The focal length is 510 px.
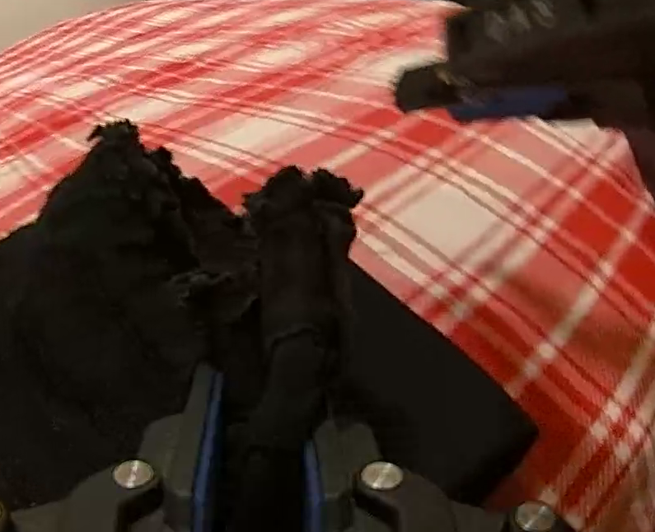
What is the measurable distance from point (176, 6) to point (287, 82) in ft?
2.45

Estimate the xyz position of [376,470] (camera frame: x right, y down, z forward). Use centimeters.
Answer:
(0.9, 3.4, 8.0)

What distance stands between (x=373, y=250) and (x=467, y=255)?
0.05 meters

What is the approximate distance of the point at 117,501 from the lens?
0.213ft

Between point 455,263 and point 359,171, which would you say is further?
point 359,171

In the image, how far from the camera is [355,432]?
0.303 feet

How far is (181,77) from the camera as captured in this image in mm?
519

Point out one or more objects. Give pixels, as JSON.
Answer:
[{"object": "black pants", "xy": [27, 348]}]

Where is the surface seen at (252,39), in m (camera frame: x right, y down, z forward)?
(-0.093, -0.299, 0.613)

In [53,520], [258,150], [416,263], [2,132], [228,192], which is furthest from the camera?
[2,132]

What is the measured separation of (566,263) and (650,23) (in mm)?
168

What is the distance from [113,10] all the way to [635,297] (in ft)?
4.60

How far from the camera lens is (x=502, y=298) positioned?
21.9 cm

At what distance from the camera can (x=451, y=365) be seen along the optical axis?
0.16 metres

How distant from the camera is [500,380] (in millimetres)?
189

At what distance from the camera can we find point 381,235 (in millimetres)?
252

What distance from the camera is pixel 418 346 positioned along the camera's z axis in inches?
6.76

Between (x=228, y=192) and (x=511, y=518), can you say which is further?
(x=228, y=192)
